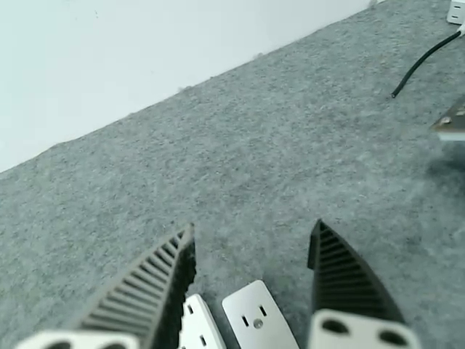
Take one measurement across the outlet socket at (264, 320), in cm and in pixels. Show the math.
Actual size ≈ 2.9 cm
Endpoints: (235, 335), (281, 312)
Size in pixels = √((281 − 235)² + (335 − 312)²) = 51 px
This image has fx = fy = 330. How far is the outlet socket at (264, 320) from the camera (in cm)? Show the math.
Depth = focal length × actual size / size in pixels = 330 × 2.9 / 51 = 18.8 cm
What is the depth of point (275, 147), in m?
0.316
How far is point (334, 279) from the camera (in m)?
0.095
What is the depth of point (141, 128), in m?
0.399
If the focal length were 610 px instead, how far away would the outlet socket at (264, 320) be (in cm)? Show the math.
Depth = focal length × actual size / size in pixels = 610 × 2.9 / 51 = 34.7 cm
